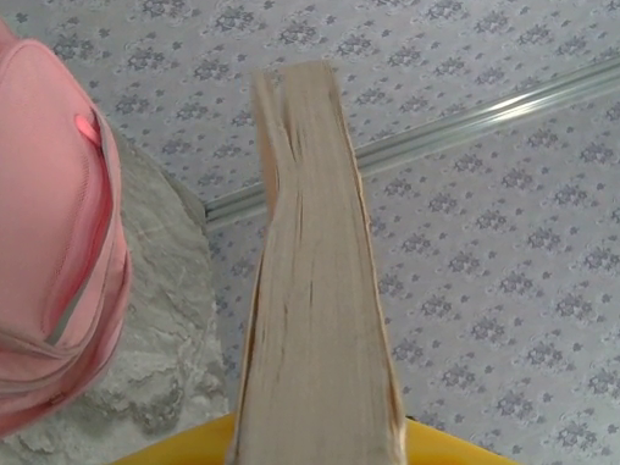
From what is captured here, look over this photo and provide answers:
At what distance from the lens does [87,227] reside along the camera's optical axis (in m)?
0.37

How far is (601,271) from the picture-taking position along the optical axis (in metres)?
0.73

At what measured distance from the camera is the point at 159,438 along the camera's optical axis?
0.56 metres

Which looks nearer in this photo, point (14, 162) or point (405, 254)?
point (14, 162)

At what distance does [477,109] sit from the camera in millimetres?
863

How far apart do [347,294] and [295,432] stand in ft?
0.09

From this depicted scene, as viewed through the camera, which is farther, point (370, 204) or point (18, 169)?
point (370, 204)

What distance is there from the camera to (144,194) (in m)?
0.72

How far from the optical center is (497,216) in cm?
81.1

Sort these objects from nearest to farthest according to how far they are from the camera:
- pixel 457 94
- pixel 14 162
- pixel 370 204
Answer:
pixel 14 162, pixel 457 94, pixel 370 204

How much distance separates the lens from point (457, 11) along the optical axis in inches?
26.36

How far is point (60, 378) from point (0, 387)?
63 mm

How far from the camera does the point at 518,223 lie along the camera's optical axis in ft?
2.61

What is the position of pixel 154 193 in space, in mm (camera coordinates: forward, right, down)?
(750, -243, -61)

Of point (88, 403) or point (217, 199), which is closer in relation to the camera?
point (88, 403)

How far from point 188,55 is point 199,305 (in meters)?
0.38

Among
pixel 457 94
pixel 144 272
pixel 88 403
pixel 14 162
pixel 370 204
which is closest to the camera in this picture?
pixel 14 162

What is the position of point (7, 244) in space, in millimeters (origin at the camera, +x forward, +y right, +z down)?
(299, -191, 8)

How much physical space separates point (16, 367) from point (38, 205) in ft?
0.37

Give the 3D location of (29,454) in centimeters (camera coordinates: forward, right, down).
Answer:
(39.4, -23.8, 18.8)

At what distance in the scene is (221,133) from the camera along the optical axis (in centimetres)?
79.6

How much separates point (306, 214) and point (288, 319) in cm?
2.2

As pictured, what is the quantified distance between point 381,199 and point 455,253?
0.555 feet
